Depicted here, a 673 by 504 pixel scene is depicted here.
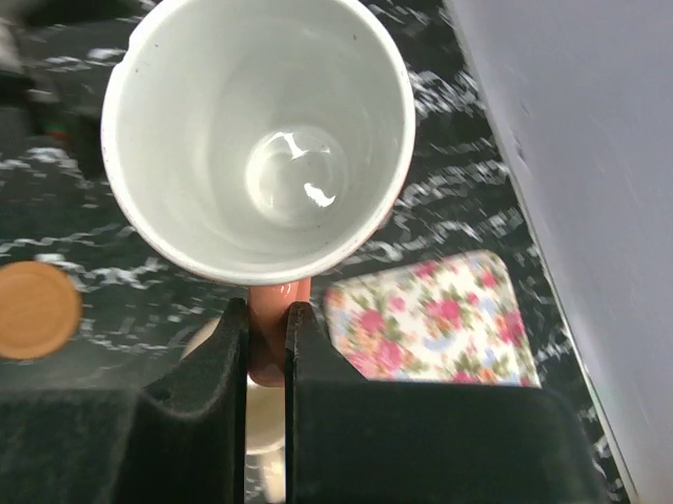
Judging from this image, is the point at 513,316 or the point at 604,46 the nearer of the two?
the point at 604,46

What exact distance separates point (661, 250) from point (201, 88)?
471 millimetres

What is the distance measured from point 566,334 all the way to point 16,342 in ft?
1.90

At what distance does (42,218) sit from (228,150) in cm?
36.2

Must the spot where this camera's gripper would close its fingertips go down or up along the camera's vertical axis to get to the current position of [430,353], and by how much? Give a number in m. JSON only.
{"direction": "down", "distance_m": 0.089}

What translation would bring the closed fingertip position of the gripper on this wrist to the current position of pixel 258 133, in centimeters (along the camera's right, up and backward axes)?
(-0.7, 6.0, -0.9)

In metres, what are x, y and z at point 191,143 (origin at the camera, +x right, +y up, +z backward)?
(-0.045, 0.034, -0.140)

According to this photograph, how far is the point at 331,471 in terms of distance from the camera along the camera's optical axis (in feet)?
0.10

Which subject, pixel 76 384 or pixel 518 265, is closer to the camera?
pixel 76 384

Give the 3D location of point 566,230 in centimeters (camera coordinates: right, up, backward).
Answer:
(26.1, 2.4, -54.3)

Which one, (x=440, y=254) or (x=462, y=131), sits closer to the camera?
(x=440, y=254)

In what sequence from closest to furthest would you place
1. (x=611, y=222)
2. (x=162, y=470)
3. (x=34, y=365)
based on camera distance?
(x=162, y=470) < (x=34, y=365) < (x=611, y=222)

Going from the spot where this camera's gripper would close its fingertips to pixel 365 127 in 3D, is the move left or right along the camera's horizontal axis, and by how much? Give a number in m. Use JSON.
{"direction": "right", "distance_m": 0.029}

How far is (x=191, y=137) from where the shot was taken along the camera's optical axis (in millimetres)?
139

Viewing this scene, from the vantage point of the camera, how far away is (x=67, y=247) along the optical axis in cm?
41.8

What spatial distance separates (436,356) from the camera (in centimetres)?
49.5

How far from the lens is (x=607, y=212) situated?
49.2cm

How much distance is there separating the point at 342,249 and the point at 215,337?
38mm

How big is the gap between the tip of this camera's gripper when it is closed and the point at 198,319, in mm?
317

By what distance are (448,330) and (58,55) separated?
1.658 ft

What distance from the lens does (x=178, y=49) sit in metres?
0.12

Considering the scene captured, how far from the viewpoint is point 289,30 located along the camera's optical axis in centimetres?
12.7

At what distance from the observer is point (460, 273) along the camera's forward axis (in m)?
0.52

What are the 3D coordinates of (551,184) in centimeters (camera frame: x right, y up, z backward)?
(24.7, 7.8, -54.8)

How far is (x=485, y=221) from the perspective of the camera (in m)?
0.55

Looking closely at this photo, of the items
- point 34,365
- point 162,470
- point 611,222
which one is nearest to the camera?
point 162,470

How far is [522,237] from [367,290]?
8.11 inches
